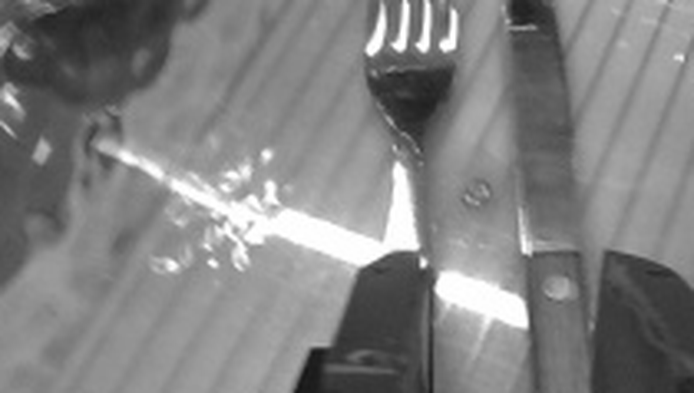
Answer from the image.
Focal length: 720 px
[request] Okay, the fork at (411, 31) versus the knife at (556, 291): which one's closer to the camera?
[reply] the knife
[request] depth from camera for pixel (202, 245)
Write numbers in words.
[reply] one hundred eighty-four millimetres
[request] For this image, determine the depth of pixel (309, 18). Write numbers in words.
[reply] two hundred nine millimetres
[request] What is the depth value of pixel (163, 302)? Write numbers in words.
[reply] one hundred eighty millimetres
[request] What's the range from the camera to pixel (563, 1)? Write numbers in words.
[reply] two hundred four millimetres
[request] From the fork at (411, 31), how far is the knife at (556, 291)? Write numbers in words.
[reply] eighty-four millimetres
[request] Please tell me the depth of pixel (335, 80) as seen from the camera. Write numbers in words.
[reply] one hundred ninety-nine millimetres
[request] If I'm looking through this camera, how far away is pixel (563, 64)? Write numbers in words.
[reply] one hundred ninety-one millimetres
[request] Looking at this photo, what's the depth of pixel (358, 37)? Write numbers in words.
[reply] two hundred five millimetres
